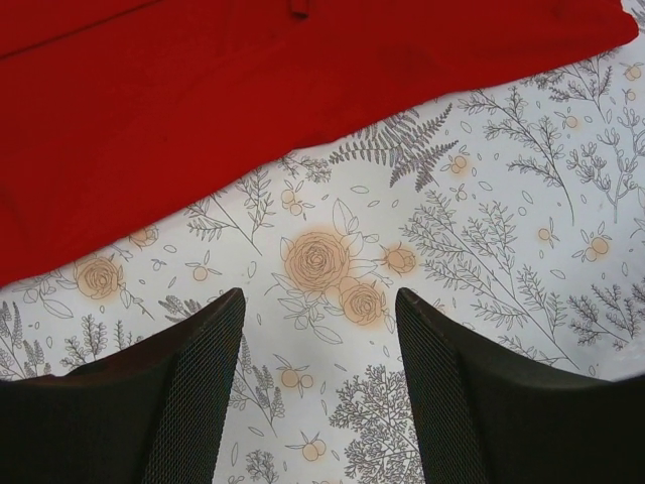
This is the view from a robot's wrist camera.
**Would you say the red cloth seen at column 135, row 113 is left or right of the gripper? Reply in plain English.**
For alignment with the red cloth seen at column 135, row 113, the direction of travel is left.

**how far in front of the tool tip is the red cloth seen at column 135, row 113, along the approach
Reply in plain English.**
For the fingertips to be even with the red cloth seen at column 135, row 113, the arm must advance 156 millimeters.

